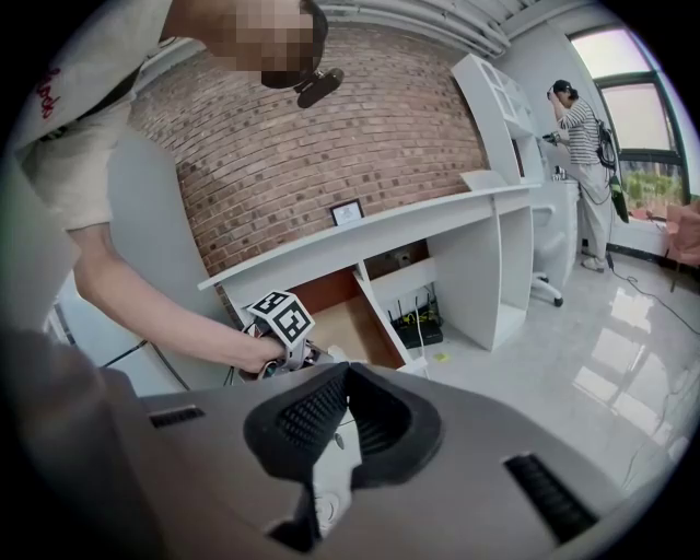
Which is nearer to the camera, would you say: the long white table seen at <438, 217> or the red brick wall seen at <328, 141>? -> Closer: the long white table
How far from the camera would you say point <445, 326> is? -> 90.2 centimeters from the camera.
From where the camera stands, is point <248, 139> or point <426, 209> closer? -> I'd say point <426, 209>.
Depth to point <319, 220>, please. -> The camera is 84.6 centimeters from point <319, 220>.
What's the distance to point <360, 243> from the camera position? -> The camera is 36.5 centimeters from point <360, 243>.
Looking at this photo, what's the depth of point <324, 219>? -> Approximately 85.0 centimeters.
